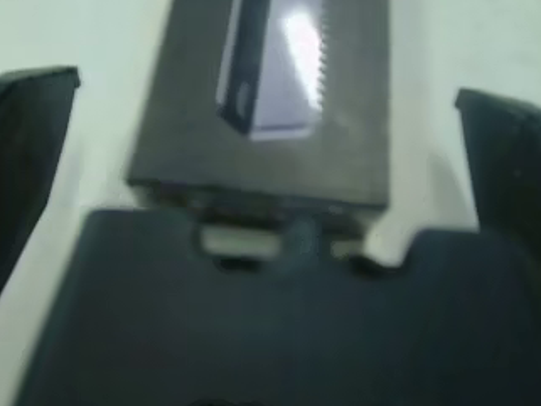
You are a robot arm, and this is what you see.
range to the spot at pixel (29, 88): 89 mm
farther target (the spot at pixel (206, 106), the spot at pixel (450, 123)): the spot at pixel (450, 123)
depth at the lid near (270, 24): 109 mm
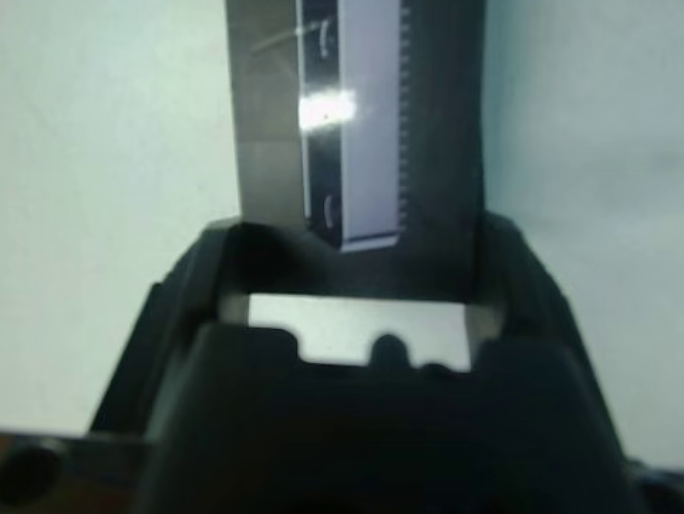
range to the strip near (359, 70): 97 mm
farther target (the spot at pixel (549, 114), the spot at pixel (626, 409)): the spot at pixel (626, 409)
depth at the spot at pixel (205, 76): 139 mm
